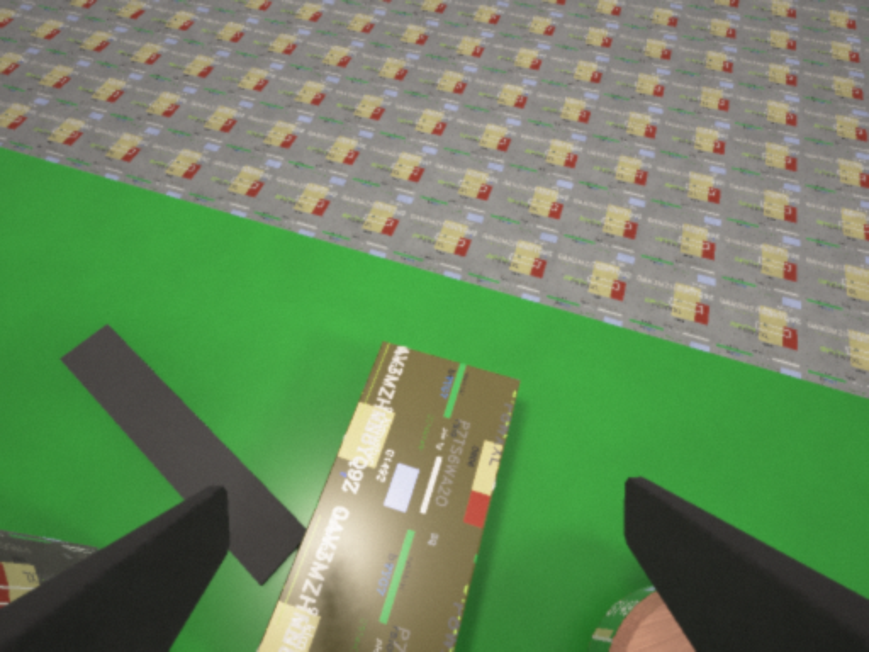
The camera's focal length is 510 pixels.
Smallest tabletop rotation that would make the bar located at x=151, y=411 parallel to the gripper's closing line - 42 degrees
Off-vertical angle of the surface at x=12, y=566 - 0 degrees
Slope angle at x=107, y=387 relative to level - 0 degrees
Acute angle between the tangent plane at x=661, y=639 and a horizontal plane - 0 degrees
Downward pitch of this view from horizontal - 61 degrees
